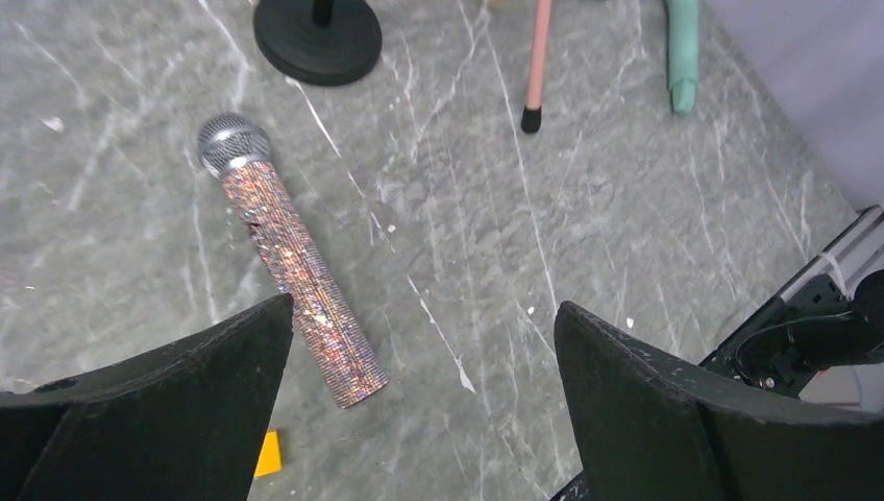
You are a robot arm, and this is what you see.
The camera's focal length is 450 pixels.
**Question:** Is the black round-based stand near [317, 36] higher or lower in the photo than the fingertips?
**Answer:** higher

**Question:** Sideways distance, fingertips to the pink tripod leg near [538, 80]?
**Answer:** right by 0.095 m

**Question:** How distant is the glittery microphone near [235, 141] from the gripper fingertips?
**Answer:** around 0.237 m

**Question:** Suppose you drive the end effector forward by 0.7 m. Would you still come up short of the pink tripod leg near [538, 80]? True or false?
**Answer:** false

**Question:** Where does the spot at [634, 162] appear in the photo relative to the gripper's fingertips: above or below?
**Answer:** above

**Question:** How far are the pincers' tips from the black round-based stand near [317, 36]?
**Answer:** around 0.342 m

